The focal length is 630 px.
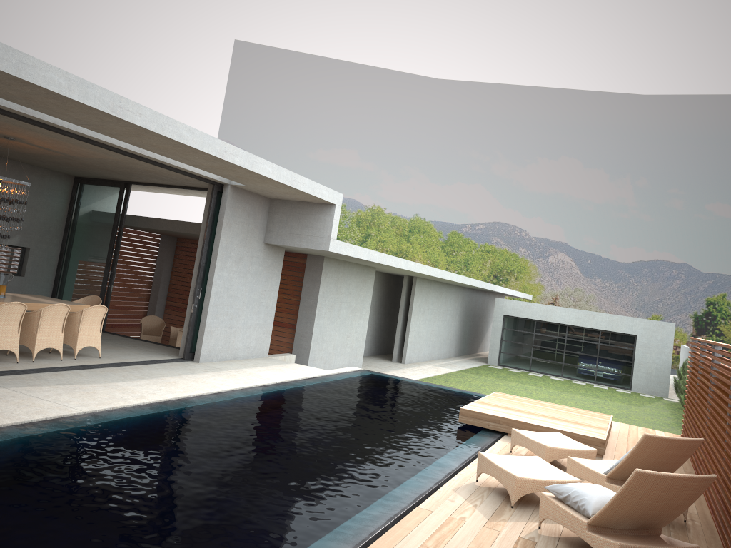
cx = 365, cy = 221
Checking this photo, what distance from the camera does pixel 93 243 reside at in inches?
542

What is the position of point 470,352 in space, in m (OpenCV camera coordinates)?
(4.95, 6.17, 29.68)

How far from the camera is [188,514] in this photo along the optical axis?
4.53 meters

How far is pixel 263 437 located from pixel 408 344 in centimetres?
1494

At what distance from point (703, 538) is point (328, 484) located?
3414 mm

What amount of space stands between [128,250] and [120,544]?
13.5m

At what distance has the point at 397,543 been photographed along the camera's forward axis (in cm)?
456

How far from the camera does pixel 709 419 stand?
770 cm

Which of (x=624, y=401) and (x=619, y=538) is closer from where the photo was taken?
(x=619, y=538)

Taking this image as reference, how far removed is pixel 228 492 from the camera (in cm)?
511

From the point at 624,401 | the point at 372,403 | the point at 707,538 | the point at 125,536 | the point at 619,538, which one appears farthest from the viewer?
the point at 624,401

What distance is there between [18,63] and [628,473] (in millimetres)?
7095

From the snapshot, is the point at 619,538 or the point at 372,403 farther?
the point at 372,403

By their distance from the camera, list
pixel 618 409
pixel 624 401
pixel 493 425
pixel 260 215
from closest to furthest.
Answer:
1. pixel 493 425
2. pixel 260 215
3. pixel 618 409
4. pixel 624 401

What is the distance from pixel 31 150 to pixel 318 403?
6666 mm

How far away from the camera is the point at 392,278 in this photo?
77.7 feet

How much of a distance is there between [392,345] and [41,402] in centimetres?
1817

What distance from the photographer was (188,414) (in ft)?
24.6

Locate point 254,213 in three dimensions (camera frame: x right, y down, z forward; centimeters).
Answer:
(-219, -15, 1242)

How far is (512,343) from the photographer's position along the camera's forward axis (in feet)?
85.4

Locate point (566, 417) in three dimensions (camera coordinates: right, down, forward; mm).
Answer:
(3119, 3044, 9793)

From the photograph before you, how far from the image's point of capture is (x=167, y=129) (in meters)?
7.89

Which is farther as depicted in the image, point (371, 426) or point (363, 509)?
point (371, 426)
